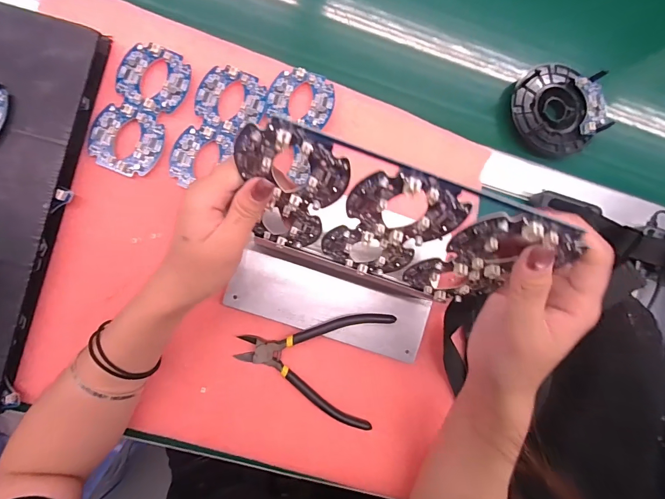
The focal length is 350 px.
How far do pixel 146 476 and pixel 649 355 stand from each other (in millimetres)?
1191

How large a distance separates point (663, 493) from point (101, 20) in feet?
2.326

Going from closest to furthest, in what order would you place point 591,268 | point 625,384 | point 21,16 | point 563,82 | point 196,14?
point 591,268 → point 21,16 → point 625,384 → point 563,82 → point 196,14

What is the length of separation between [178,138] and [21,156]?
0.441 feet

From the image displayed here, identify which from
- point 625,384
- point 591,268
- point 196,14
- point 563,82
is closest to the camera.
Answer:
point 591,268

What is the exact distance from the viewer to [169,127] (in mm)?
337

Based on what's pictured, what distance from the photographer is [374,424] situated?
13.99 inches

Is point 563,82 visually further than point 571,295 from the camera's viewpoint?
Yes

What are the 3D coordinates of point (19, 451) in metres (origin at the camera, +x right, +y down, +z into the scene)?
(-0.247, 0.159, 0.259)

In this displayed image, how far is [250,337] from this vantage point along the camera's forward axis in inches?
13.38

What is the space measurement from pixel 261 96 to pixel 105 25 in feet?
0.545

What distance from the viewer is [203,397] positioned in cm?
33.5

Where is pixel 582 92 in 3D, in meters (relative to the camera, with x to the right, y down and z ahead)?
(0.275, -0.174, 0.414)

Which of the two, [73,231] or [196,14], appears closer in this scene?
[73,231]

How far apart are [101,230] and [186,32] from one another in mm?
215

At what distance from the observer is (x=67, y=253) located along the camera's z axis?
32.3cm

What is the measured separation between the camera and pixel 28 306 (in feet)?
0.990

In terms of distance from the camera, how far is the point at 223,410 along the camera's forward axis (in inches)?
13.32

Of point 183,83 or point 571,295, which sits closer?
point 571,295

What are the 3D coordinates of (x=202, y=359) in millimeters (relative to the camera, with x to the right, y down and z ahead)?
(-128, 108, 334)

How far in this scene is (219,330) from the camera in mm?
336

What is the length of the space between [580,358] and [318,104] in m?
0.369

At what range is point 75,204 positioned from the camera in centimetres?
32.4
